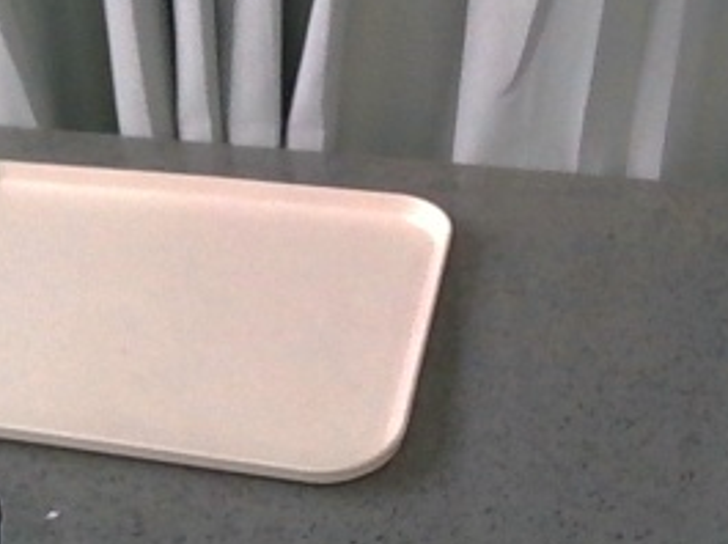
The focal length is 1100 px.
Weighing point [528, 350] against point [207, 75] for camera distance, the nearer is point [528, 350].
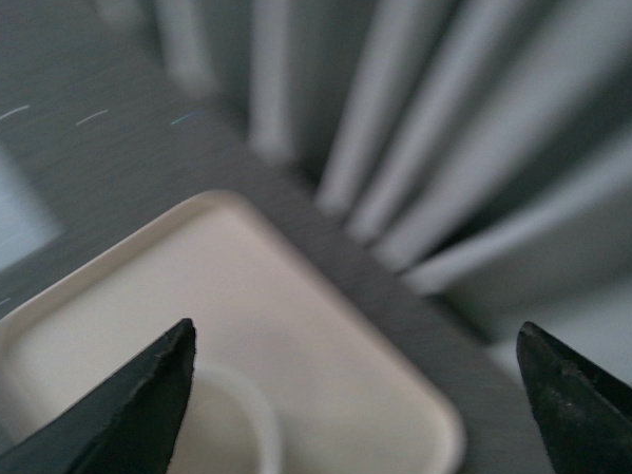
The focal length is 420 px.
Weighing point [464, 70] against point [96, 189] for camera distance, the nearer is point [464, 70].
